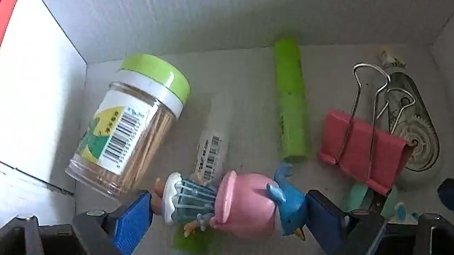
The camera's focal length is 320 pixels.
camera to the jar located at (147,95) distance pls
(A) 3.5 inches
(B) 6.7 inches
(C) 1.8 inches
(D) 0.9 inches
(B) 6.7 inches
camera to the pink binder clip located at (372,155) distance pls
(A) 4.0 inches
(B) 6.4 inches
(B) 6.4 inches
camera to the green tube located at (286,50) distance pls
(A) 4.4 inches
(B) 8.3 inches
(B) 8.3 inches
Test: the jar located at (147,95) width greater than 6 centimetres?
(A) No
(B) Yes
(A) No
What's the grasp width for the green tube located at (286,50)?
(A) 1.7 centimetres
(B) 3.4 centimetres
(A) 1.7 centimetres
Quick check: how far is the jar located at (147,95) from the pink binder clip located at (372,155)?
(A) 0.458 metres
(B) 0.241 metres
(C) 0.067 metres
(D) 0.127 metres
(D) 0.127 metres
